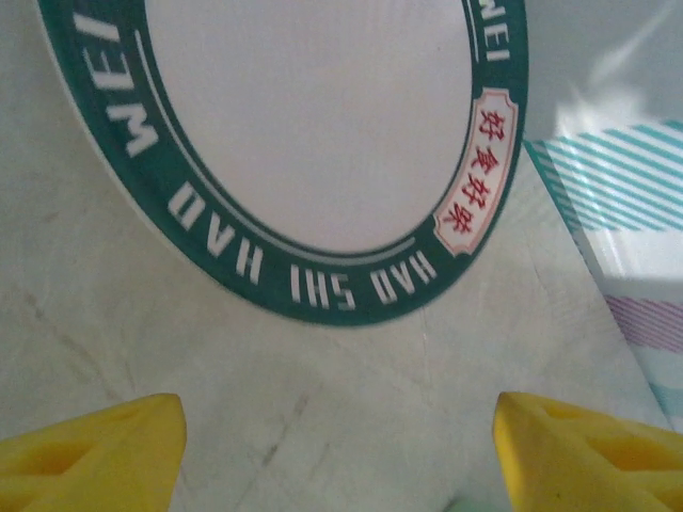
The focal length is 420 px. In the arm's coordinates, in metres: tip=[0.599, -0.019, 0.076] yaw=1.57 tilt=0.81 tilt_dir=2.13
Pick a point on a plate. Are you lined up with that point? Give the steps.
Plate: pixel (321, 149)
Where the gripper would land if lowered vertically: (236, 366)
Error right in the picture ≈ 0.031 m
Error up in the picture ≈ 0.068 m
Picture right, in the arm's axes = (cos(yaw), sin(yaw)) = (cos(1.57), sin(1.57)) = (0.001, 1.000)
Picture up, in the arm's axes = (-sin(yaw), cos(yaw)) = (-1.000, 0.001)
Move = error right × picture right + error up × picture up = 0.031 × (0.001, 1.000) + 0.068 × (-1.000, 0.001) = (-0.068, 0.031) m
New position = tip + move = (0.599, -0.019) + (-0.068, 0.031) = (0.531, 0.012) m
Distance to move = √((-0.068)² + 0.031²) = 0.075 m
Lined up (within 0.02 m)? 0.075 ≥ 0.02, so no
